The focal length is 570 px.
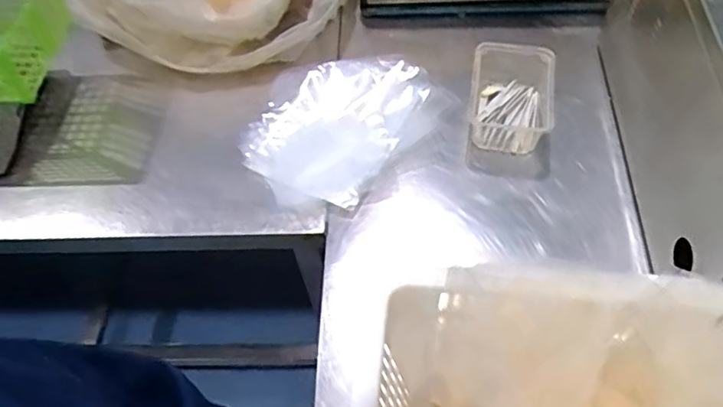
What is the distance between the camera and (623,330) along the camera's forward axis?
0.484m

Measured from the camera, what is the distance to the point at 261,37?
3.152ft

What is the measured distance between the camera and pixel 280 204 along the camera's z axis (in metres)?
0.776

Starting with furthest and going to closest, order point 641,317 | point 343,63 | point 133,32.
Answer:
1. point 133,32
2. point 343,63
3. point 641,317

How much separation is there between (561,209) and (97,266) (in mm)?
654

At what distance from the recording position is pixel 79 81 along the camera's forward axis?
93.8 cm

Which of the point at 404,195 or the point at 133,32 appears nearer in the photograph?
the point at 404,195

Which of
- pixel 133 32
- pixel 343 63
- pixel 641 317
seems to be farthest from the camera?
pixel 133 32

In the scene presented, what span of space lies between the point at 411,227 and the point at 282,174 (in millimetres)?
194

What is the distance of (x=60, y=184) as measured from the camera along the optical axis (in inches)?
32.63

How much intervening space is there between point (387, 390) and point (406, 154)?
39.2 cm

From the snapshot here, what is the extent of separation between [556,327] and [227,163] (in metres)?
0.526

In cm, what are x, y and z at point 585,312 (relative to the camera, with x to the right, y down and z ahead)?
(18.3, 8.9, 46.6)

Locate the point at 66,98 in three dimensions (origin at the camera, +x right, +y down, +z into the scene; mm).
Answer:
(-491, -175, 947)

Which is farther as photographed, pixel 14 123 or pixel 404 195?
pixel 14 123

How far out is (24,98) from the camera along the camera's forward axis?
82.7cm

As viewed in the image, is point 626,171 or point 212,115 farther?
point 212,115

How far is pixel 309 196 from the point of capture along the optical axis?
30.66 inches

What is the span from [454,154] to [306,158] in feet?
0.690

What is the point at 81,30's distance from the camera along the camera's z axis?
100.2cm

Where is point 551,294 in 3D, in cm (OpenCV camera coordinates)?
(16.2, 7.8, 48.4)

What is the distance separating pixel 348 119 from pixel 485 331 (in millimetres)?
439

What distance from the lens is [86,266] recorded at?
812mm
